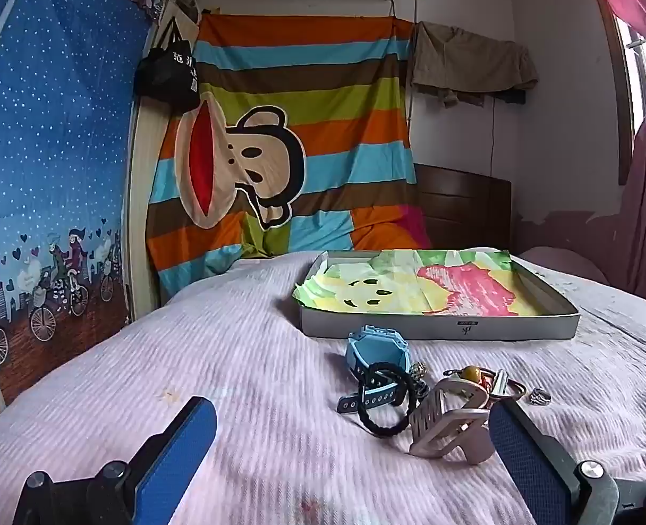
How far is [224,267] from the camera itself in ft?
4.331

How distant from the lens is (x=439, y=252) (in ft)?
1.804

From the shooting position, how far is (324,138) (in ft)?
5.320

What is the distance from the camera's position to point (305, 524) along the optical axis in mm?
116

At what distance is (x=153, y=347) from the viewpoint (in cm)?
22.7

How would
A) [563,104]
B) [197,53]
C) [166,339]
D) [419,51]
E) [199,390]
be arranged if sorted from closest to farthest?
[199,390] < [166,339] < [563,104] < [197,53] < [419,51]

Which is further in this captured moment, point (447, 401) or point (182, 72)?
point (182, 72)

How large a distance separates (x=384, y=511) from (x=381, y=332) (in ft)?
0.557

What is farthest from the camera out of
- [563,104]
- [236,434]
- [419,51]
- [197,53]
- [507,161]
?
[507,161]

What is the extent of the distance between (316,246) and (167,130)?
93.0cm

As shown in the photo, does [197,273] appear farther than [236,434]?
Yes

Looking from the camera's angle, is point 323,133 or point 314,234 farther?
point 323,133

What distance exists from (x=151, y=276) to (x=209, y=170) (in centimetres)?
54.9

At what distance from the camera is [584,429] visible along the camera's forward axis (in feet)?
0.556

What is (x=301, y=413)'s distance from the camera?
7.78 inches

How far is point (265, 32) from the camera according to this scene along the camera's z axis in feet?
5.035

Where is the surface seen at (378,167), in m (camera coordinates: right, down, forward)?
(0.270, -0.487, 1.592)

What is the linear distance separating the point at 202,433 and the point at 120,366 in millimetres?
146

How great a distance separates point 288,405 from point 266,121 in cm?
164.9

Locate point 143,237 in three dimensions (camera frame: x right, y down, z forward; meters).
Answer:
(-0.809, -0.136, 1.313)

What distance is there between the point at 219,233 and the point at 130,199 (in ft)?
1.403

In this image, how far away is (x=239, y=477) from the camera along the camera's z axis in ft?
0.459

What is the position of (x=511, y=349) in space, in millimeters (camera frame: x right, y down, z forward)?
(201, 89, 300)
